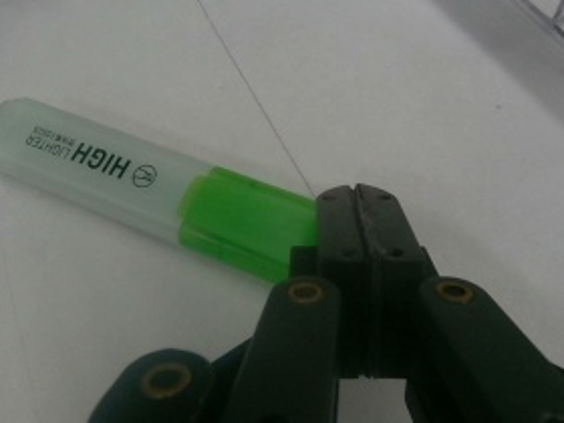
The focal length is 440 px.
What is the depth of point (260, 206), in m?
0.112
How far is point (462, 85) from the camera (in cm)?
13.3
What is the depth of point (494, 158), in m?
0.123
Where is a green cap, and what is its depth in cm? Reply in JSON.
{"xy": [250, 220], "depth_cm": 11.1}
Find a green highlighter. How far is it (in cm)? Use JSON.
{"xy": [196, 204], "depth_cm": 11.5}
